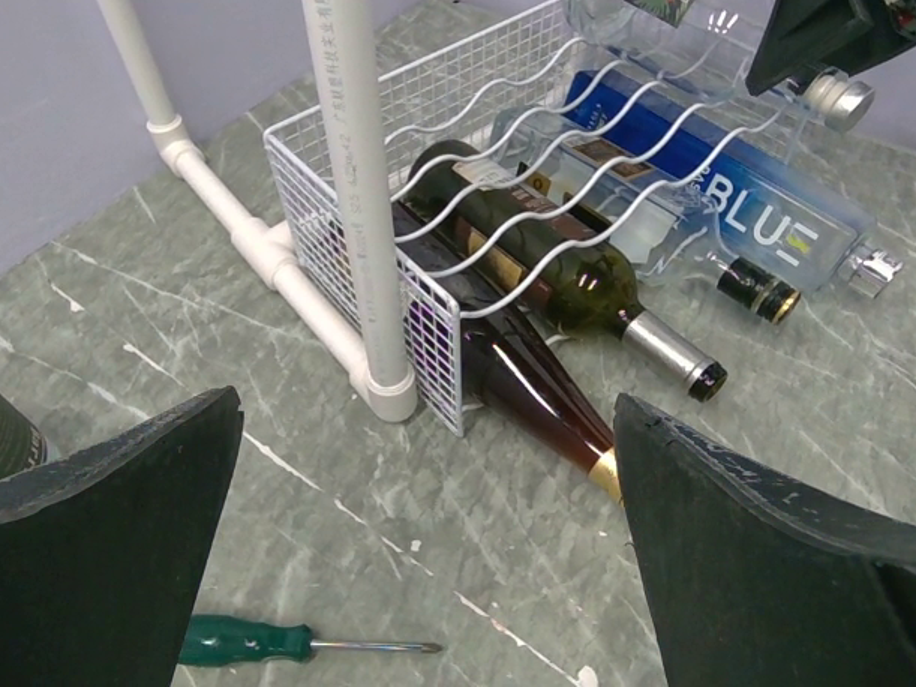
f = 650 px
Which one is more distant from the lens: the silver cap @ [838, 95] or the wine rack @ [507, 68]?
That would be the wine rack.
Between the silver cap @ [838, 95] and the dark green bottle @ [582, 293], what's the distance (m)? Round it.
Approximately 0.21 m.
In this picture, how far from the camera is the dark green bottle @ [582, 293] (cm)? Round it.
The camera is 45 cm from the dark green bottle @ [582, 293].
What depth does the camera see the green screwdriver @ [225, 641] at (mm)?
Roughly 358 mm from the viewpoint.
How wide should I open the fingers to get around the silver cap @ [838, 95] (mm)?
It measures about 40 mm.
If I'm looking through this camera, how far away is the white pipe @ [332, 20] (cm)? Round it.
Around 23 cm.
